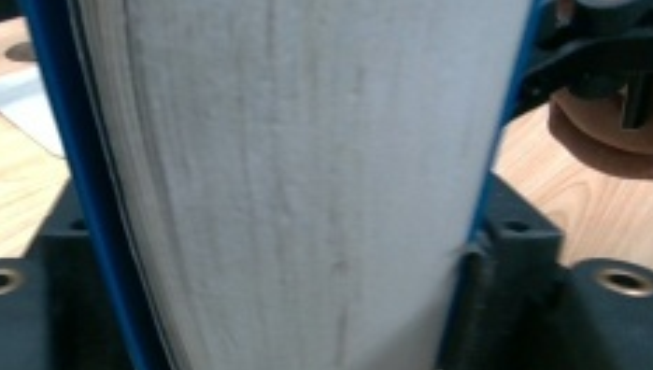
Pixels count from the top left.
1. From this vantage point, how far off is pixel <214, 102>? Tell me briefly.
Looks like 0.061 meters.
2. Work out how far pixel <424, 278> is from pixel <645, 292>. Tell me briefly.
About 0.026 meters, straight-line.
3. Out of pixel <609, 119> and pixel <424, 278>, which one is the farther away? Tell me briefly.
Pixel <609, 119> is more distant.
